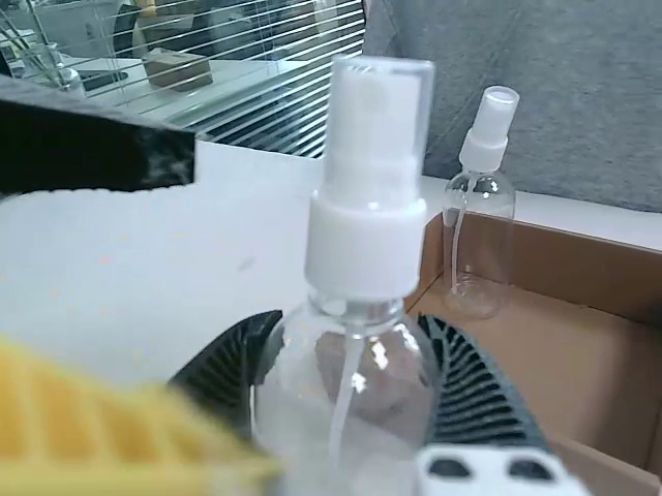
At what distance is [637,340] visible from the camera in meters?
0.274

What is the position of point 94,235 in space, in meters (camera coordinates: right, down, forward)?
(-0.247, -0.013, 0.473)

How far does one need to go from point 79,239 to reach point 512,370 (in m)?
0.420

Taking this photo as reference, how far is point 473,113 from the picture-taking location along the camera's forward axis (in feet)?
1.530

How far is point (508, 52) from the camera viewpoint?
1.347 feet

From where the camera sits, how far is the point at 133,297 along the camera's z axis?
1.234ft

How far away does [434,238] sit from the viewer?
1.099 feet

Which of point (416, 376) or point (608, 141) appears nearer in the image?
point (416, 376)

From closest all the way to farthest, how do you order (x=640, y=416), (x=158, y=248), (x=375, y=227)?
(x=375, y=227), (x=640, y=416), (x=158, y=248)

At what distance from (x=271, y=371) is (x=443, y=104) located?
44.0 centimetres

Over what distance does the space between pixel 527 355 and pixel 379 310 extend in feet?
0.728

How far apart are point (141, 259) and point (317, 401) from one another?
37.6 centimetres

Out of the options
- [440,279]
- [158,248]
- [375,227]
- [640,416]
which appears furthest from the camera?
[158,248]

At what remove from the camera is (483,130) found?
9.54 inches

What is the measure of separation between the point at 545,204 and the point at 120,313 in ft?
1.213

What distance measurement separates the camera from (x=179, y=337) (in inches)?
12.97

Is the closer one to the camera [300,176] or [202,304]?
[202,304]

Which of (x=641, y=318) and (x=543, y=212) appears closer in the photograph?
(x=641, y=318)

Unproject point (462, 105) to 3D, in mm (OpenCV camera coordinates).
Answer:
(124, -144, 471)

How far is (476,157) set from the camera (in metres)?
0.251

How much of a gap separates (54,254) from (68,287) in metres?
0.072

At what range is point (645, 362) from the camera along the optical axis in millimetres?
261

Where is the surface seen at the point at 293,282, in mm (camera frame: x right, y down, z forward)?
(-36, 27, 365)
